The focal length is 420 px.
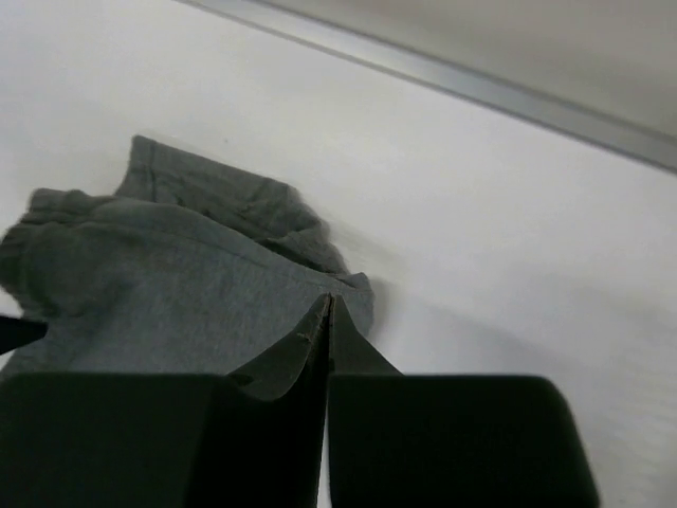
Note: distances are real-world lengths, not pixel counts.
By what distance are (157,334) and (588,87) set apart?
14.02 inches

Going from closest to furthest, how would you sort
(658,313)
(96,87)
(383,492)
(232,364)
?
(383,492), (232,364), (658,313), (96,87)

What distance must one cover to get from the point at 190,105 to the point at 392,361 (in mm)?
272

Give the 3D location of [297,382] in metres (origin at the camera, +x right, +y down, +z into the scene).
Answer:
(-0.009, 0.024, 0.074)

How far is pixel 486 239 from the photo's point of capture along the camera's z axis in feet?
1.040

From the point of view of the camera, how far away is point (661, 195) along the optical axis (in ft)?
1.013

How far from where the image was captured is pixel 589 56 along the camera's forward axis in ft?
0.942

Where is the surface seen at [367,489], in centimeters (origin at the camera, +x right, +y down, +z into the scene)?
(0.1, 1.7, 2.9)

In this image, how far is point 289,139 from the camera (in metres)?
0.343

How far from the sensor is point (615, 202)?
311 mm

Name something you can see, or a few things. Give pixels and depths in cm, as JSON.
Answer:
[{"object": "metal strip", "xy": [476, 85], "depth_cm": 33.8}]

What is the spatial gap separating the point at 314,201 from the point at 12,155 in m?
0.280

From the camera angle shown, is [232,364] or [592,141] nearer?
[232,364]

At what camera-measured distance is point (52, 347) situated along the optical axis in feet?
0.920

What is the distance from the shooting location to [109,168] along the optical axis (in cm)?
35.6

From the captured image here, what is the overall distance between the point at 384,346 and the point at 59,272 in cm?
22.6

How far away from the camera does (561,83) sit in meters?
0.320

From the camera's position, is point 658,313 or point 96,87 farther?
point 96,87
